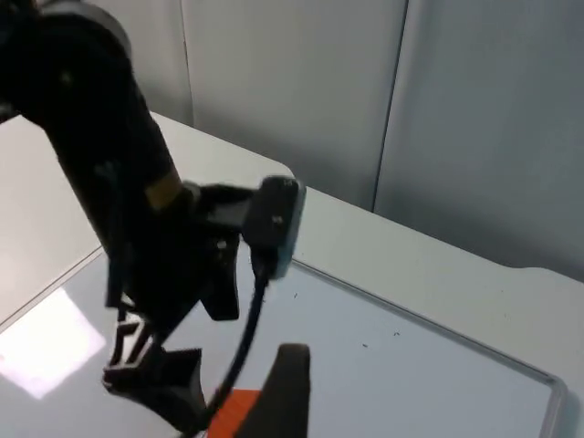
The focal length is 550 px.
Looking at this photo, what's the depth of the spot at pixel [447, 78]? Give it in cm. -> 72.7 cm or so.
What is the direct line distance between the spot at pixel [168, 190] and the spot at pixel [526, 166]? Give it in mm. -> 585 mm or so.
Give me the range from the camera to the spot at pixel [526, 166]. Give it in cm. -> That's 74.0 cm.
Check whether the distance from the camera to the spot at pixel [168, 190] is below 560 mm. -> Yep
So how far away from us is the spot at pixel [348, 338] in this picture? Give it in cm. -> It's 65.8 cm away.
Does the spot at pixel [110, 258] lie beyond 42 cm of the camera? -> Nope
